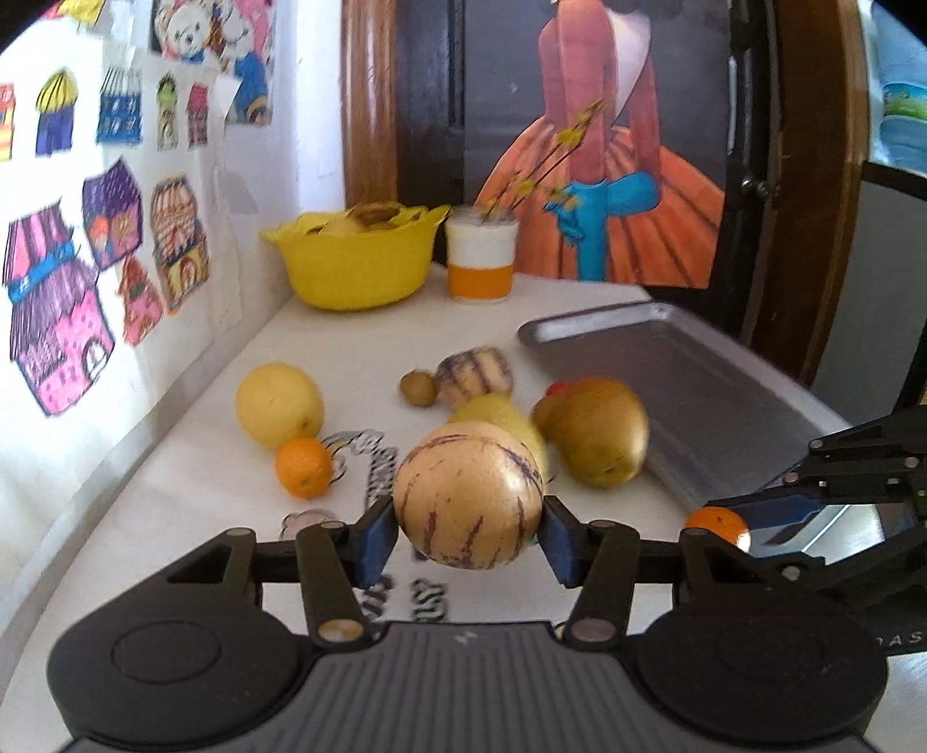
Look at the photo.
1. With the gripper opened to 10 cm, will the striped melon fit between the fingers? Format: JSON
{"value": true}
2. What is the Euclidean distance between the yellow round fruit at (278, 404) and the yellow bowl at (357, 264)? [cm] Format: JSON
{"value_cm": 21.8}
